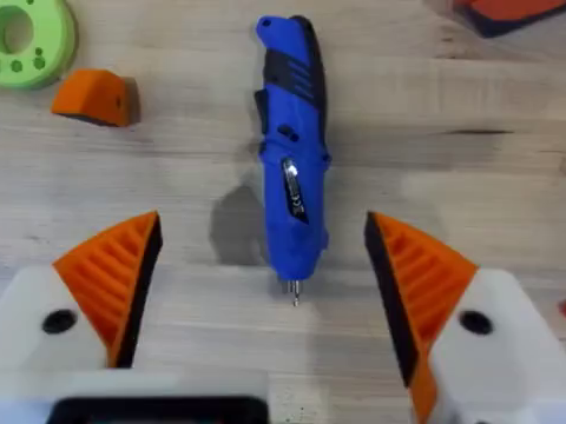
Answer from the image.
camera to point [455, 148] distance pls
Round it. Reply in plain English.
Point [455, 148] is at a depth of 36 cm.

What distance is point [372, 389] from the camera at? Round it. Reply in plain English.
Along the camera's viewing axis, point [372, 389] is 39 cm out.

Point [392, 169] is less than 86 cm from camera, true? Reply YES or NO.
YES.

